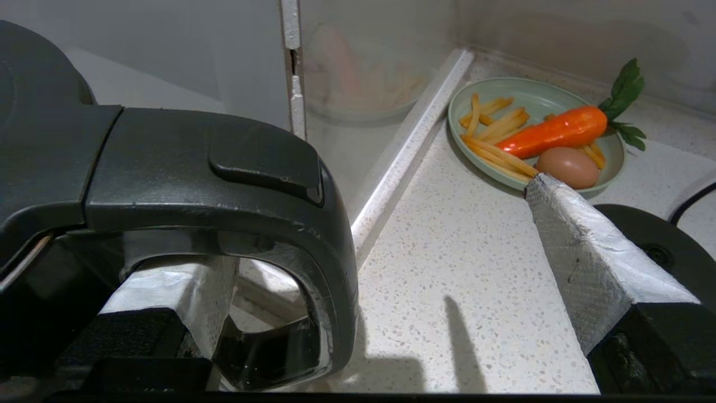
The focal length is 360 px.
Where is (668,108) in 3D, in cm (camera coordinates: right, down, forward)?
(36.5, -11.3, 42.2)

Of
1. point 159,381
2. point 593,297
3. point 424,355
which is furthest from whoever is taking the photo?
point 424,355

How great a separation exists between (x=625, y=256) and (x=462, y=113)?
376mm

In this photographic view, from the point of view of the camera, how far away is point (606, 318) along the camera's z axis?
8.6 cm

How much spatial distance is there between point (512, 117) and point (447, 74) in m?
0.09

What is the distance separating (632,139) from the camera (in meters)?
0.41

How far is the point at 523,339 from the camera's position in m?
0.27

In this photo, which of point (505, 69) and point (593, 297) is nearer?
point (593, 297)

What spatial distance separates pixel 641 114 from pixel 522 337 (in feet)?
1.11

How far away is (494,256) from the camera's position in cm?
31.8

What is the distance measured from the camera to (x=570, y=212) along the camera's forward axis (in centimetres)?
10.7

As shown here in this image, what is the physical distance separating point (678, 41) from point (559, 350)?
1.175 feet

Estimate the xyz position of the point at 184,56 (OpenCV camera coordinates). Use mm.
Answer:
(-66, -56, 138)

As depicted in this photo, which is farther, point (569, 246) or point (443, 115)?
point (443, 115)

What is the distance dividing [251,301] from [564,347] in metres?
0.24

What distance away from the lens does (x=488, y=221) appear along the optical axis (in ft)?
1.12

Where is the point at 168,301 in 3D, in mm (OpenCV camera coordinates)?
(-42, 21, 80)

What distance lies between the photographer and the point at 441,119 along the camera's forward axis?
426mm

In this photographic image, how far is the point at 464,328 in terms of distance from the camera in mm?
278

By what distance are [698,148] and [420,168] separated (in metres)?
0.34

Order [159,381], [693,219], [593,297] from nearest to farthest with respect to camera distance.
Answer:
[159,381], [593,297], [693,219]

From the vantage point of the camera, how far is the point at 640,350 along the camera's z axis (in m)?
0.07

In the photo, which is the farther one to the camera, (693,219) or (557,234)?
(693,219)
